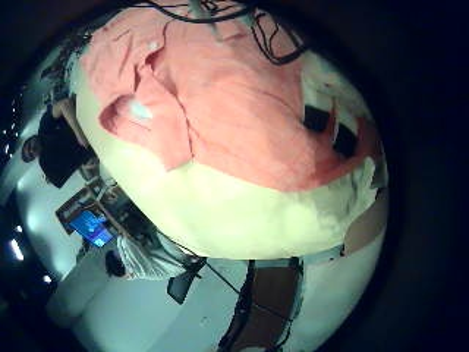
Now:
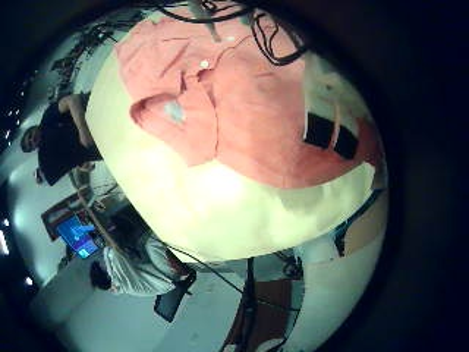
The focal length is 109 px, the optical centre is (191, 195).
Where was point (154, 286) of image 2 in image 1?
[166, 270]
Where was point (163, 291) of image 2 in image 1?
[174, 274]
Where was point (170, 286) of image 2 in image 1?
[181, 270]
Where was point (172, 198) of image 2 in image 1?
[165, 199]
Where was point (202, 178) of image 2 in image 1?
[191, 181]
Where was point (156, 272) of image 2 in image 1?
[167, 256]
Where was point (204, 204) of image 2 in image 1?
[197, 208]
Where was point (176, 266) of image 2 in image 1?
hidden
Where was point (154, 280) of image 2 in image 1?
[166, 265]
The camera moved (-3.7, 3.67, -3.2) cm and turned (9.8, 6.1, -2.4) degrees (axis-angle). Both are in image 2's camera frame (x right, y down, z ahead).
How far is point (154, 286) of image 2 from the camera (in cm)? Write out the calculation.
Match in image 1: (166, 270)
Lens distortion: too large to triangulate
Depth by eye ≈ 84.2 cm
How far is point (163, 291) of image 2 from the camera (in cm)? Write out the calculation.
Match in image 1: (174, 274)
Lens distortion: too large to triangulate
Depth by eye ≈ 88.7 cm
